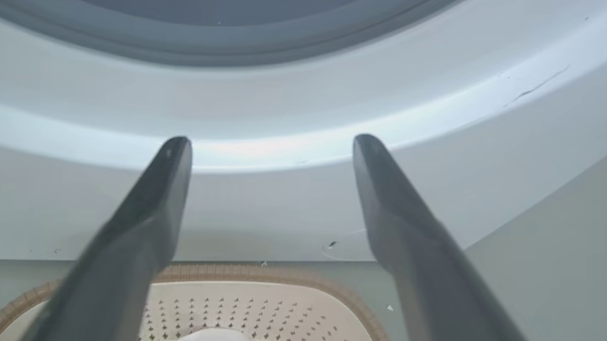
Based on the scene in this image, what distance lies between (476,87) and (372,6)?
0.09 meters

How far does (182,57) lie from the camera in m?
0.22

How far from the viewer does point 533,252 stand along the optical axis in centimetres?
57.5

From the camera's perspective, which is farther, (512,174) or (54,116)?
(512,174)

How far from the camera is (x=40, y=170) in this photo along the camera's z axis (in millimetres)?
273

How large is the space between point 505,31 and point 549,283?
0.44 m

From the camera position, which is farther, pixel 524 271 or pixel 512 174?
pixel 524 271

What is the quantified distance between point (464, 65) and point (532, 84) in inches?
1.52

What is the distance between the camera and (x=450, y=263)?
7.4 cm

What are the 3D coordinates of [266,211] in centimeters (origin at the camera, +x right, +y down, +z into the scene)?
(-3.2, 3.4, 35.4)

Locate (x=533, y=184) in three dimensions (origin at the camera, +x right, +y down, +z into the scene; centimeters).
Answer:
(19.0, 1.1, 35.5)

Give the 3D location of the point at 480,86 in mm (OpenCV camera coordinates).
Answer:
(108, -51, 254)

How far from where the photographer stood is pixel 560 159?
0.32 metres

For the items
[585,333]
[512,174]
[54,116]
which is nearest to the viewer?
[54,116]

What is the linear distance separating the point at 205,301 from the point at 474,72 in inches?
11.01

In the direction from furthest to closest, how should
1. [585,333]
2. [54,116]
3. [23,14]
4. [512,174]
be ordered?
[585,333] > [512,174] > [54,116] > [23,14]

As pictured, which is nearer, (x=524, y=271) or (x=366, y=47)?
(x=366, y=47)

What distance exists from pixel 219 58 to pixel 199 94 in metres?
0.03

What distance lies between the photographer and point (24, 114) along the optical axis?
0.24 metres

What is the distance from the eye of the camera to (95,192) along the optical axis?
0.30m

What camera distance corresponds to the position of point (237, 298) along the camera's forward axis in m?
0.37

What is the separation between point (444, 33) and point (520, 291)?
43.4cm

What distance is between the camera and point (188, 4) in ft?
0.72
